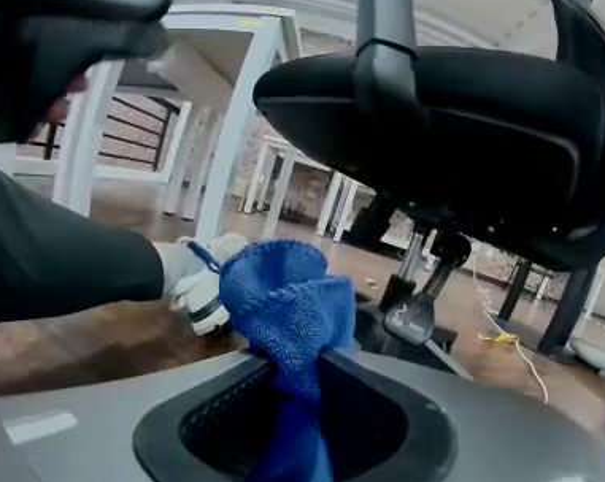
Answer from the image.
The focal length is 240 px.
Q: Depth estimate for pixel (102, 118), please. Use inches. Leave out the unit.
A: 22.0
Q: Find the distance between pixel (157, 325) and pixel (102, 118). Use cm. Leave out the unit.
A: 65.5
